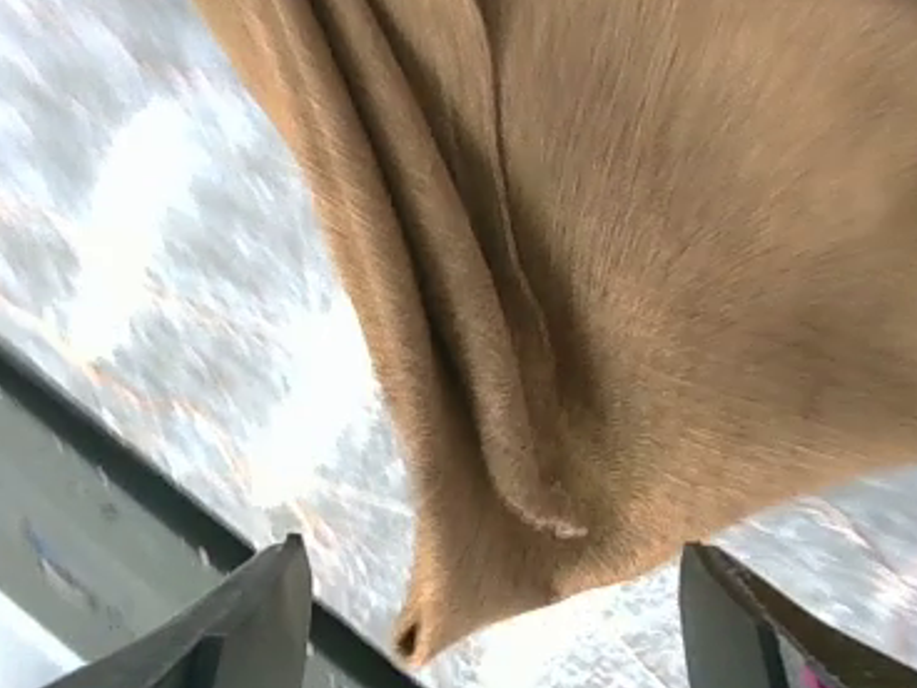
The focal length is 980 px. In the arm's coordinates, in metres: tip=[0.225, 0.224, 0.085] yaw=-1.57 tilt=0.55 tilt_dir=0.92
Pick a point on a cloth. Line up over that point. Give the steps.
Cloth: pixel (756, 165)
Spot straight below the gripper: (609, 412)
Gap right in the image ≈ 0.020 m
Gap up in the image ≈ 0.047 m
Image right, in the arm's axes = (cos(yaw), sin(yaw)) = (cos(-1.57), sin(-1.57)) = (0.001, -1.000)
Image up, in the arm's axes = (-sin(yaw), cos(yaw)) = (1.000, 0.001)
Move = gap right × image right + gap up × image up = 0.020 × (0.001, -1.000) + 0.047 × (1.000, 0.001) = (0.047, -0.020) m
Target = tip + move = (0.225, 0.224) + (0.047, -0.020) = (0.272, 0.204) m
Length of the move = √(0.047² + (-0.020)²) = 0.051 m
Lined up to begin with (within 0.02 m)? 0.051 ≥ 0.02, so no
